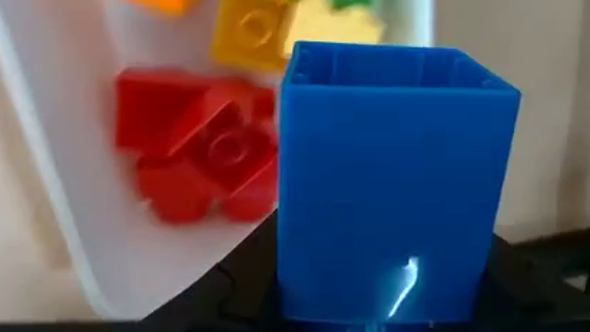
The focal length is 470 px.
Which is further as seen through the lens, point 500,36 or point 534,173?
point 534,173

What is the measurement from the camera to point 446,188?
0.212 ft

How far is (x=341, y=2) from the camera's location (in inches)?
6.86

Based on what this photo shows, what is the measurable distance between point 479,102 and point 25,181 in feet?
0.79

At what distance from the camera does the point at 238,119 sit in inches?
7.19

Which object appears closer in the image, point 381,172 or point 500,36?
point 381,172

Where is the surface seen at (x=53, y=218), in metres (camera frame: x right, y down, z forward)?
(-0.126, 0.027, 0.248)

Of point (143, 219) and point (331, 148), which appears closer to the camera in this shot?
point (331, 148)

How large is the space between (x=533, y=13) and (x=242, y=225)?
177mm

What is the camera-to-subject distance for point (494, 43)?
22.7 centimetres

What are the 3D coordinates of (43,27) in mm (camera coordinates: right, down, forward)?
(-112, -62, 207)

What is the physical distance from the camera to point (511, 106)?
0.06 metres

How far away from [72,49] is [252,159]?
101 mm

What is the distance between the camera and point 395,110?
2.36 inches

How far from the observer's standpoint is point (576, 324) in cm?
5.2

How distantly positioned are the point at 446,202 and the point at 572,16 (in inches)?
8.40

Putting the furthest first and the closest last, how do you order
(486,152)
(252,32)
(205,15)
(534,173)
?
1. (534,173)
2. (205,15)
3. (252,32)
4. (486,152)

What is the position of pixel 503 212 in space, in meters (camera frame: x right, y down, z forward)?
(0.124, 0.028, 0.272)

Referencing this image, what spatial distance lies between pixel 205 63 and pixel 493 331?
0.595 ft

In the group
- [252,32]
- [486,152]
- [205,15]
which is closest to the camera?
[486,152]

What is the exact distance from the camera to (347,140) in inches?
2.45

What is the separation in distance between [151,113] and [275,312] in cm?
13.2

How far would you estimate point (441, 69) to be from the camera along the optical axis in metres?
0.08
